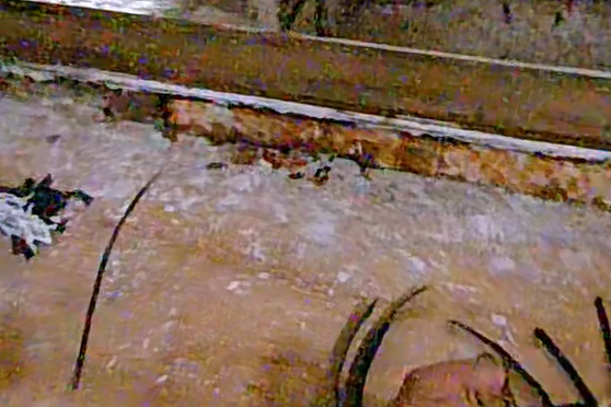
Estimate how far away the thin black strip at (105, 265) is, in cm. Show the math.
Edge pixels: (152, 174), (70, 389)
Actual size ≈ 18.6 cm
Apparent size = sqrt((152 - 70)^2 + (389 - 174)^2) = 230 px
Focal length ≈ 700 px
Depth = focal length * actual size / apparent size = 700 * 18.6 / 230 = 56.6 cm
